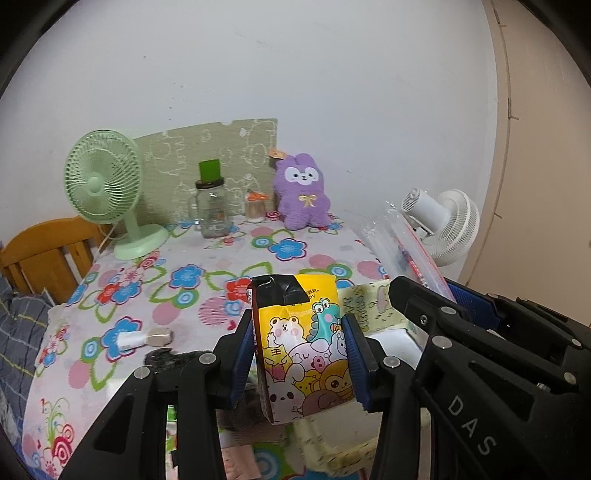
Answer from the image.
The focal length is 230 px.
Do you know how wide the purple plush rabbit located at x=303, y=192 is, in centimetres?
13.7 cm
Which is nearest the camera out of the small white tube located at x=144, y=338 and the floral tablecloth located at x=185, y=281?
the small white tube
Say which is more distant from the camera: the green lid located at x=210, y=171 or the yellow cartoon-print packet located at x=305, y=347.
the green lid
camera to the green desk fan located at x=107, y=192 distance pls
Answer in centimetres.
32.6 cm
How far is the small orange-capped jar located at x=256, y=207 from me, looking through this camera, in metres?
0.586 m
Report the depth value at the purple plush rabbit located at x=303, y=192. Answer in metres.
0.552 m
